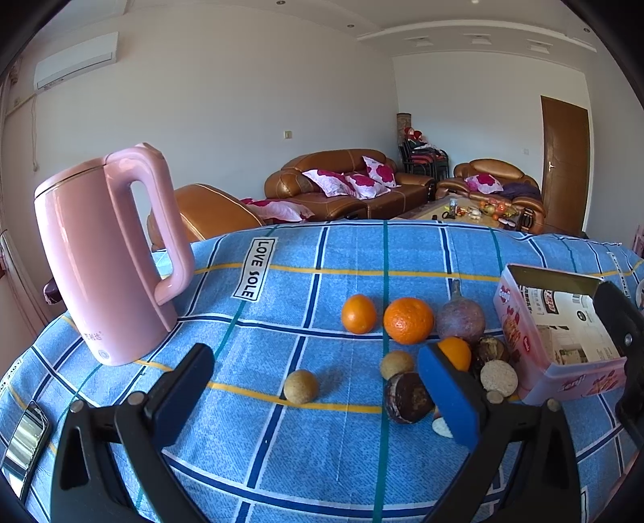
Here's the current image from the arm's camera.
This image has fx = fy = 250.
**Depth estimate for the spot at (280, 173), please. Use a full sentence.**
The spot at (280, 173) lies at roughly 2.249 m from the camera.

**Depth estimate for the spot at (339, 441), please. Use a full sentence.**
The spot at (339, 441) lies at roughly 0.135 m from the camera.

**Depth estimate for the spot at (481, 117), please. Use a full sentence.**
The spot at (481, 117) lies at roughly 2.563 m from the camera.

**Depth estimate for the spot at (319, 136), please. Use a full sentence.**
The spot at (319, 136) lies at roughly 2.587 m from the camera.

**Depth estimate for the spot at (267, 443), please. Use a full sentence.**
The spot at (267, 443) lies at roughly 0.136 m from the camera.

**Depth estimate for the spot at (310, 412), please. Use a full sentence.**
The spot at (310, 412) lies at roughly 0.158 m from the camera.

